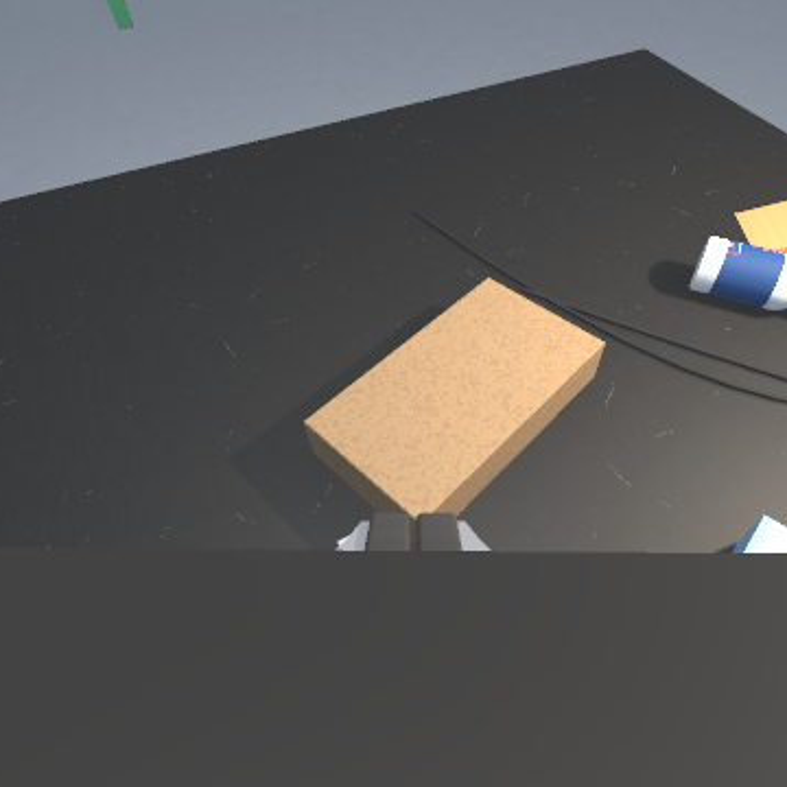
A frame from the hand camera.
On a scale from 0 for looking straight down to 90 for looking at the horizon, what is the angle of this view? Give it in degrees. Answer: 38
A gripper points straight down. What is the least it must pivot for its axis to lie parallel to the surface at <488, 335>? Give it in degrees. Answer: 90
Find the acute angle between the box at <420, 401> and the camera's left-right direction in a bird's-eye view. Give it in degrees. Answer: 45
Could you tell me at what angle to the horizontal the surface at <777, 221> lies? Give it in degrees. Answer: 18
